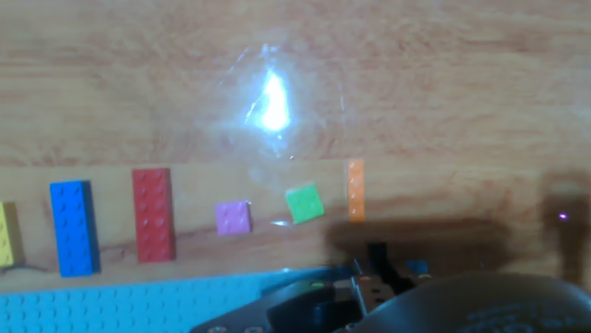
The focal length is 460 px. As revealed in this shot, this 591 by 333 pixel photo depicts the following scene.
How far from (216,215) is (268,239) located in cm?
3.0

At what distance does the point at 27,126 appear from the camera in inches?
9.58

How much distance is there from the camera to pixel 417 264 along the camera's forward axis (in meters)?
0.238

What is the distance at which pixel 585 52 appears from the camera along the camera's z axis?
0.779 ft

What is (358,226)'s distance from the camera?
23.9 cm

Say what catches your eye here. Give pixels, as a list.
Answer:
- small black block (377, 256)

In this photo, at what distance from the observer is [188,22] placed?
0.241 meters

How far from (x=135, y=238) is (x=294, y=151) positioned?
3.72 inches

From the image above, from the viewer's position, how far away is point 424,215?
0.239 meters

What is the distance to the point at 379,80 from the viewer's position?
23.9 centimetres

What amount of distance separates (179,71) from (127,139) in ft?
0.145

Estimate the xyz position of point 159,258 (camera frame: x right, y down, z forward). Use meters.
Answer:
(-0.068, 0.046, 0.231)

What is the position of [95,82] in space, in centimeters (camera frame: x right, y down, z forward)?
(-10.4, -4.3, 24.3)

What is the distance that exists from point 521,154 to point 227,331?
0.625ft

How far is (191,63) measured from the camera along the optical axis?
0.792ft
